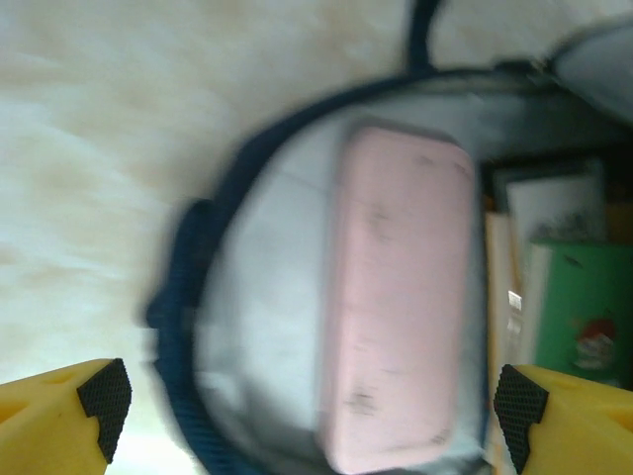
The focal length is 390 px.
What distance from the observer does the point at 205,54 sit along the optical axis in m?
0.237

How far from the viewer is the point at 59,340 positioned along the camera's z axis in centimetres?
21.5

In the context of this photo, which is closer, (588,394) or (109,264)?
(588,394)

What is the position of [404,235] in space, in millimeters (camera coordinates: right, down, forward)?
(55, -3, 228)

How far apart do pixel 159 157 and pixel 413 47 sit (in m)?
0.202

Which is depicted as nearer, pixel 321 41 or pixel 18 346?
pixel 18 346

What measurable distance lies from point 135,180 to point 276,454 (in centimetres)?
18.9

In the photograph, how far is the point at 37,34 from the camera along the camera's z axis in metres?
0.205

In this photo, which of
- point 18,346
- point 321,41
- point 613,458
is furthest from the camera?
point 321,41

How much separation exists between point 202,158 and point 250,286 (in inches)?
3.31

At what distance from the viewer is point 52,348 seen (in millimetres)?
214

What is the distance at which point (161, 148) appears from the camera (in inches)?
9.07

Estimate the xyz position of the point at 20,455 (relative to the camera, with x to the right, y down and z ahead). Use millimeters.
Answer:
(-47, 35, 62)

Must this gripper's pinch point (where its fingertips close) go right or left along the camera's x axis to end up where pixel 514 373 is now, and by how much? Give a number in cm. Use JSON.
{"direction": "right", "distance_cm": 4.6}

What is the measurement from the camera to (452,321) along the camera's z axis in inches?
9.58

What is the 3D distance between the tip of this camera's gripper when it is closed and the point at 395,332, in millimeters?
145

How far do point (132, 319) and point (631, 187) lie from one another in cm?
35.1

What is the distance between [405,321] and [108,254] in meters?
0.177

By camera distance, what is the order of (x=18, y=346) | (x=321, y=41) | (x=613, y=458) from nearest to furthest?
(x=613, y=458) < (x=18, y=346) < (x=321, y=41)

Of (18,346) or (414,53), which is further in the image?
(414,53)

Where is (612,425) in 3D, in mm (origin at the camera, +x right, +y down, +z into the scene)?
(50, 31, 64)

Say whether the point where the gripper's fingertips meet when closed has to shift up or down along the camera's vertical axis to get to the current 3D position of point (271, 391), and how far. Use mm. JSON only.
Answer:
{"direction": "down", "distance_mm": 58}

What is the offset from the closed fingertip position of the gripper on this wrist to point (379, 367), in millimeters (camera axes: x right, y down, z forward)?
(40, 40, 133)

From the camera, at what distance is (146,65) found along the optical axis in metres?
0.225

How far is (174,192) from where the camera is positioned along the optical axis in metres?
0.234

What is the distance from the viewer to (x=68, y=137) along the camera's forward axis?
21.2 cm

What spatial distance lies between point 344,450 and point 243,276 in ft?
0.381
